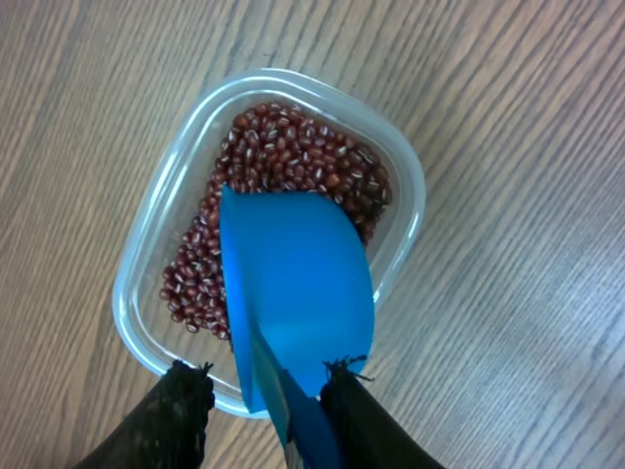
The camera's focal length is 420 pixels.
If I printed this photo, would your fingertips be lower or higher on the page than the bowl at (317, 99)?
lower

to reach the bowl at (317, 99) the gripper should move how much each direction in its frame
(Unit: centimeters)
right 2.0, then up 4.8, then forward 11.4

